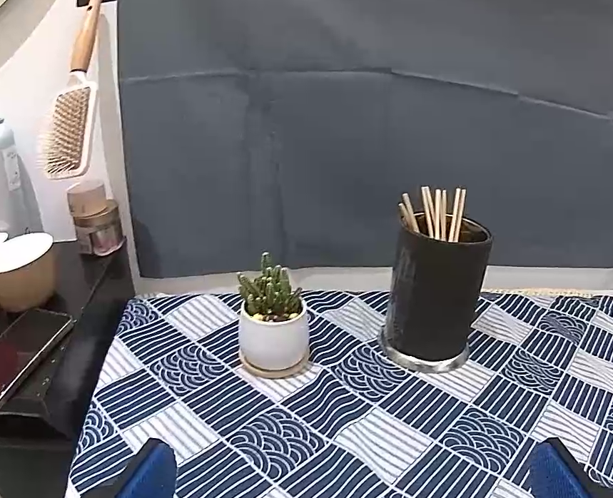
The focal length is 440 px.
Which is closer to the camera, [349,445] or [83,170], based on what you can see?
[349,445]

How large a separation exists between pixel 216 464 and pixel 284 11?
1.776 ft

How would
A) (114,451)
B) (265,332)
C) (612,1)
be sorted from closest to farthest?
(114,451), (265,332), (612,1)

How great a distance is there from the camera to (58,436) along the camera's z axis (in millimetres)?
388

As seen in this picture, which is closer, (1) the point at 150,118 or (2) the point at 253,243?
(1) the point at 150,118

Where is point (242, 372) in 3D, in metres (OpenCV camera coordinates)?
(-0.074, 0.137, 0.477)

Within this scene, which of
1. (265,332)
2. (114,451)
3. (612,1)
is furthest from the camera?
(612,1)

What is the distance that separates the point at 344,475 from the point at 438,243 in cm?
24.3

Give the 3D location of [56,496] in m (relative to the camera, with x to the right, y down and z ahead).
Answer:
(-0.277, 0.245, 0.358)

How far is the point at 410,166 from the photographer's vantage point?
2.098 ft

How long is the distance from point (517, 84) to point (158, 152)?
0.540 meters

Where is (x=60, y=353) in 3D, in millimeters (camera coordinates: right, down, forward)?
(-256, 96, 394)

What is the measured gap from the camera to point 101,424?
39.0cm

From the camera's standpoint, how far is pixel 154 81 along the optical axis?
552 millimetres

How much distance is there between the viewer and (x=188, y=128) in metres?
0.585

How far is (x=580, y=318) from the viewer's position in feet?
1.924

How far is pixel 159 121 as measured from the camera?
577 millimetres

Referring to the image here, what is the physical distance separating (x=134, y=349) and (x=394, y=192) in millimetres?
429

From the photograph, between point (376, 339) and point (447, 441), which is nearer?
point (447, 441)

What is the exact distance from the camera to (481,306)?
0.616 m

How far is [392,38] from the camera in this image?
55.5 cm

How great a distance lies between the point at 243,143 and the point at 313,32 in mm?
182

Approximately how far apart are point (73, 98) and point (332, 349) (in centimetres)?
45.0
